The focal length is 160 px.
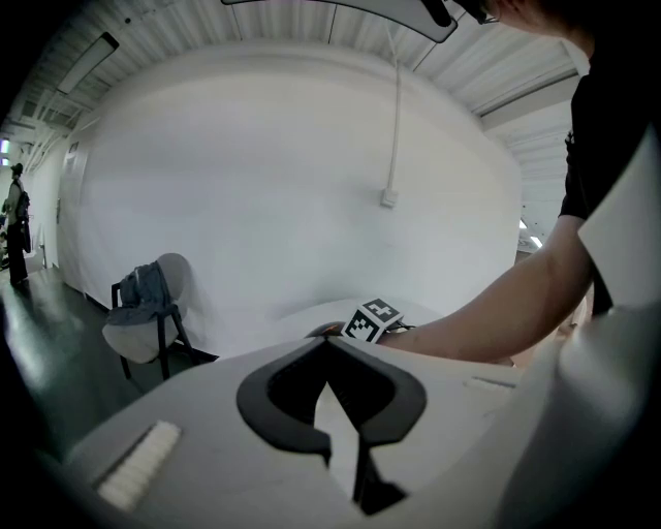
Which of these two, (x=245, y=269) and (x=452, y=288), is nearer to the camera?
(x=245, y=269)

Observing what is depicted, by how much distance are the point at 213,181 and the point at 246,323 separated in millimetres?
870

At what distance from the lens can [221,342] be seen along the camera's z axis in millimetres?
871

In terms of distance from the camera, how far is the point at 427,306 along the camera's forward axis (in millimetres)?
1045

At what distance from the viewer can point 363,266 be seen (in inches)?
35.74

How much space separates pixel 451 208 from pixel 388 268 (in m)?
0.679

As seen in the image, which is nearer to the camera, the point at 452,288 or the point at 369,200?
the point at 369,200

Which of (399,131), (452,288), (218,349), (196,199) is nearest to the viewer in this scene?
(196,199)

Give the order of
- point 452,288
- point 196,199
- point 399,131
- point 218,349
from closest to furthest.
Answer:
point 196,199
point 399,131
point 218,349
point 452,288

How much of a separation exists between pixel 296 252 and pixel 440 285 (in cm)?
106.4

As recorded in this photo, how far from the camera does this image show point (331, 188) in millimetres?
802

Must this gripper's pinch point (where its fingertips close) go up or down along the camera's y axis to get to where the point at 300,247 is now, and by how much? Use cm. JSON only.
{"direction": "up", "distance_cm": 13.9}

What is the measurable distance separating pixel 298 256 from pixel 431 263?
89.3cm

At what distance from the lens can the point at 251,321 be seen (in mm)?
874

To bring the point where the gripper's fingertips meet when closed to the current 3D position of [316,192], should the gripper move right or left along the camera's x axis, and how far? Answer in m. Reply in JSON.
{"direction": "left", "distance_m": 0.079}

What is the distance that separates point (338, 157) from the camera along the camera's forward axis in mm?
774

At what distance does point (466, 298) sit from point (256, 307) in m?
1.681

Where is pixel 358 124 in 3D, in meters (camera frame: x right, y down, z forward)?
(0.176, -0.837, 0.748)

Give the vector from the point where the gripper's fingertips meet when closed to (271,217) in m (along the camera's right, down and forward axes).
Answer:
(-0.321, -0.298, 0.676)

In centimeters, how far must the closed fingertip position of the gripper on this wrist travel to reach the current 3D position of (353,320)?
17.0

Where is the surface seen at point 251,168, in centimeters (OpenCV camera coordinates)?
(-42.5, -51.3, 72.0)

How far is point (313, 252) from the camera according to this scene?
85.2 centimetres

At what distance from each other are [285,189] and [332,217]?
29.3cm

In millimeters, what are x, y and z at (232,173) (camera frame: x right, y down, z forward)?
(-533, -497, 708)

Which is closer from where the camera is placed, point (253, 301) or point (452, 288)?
point (253, 301)

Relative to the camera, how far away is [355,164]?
794 millimetres

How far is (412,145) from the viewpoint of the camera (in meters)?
0.812
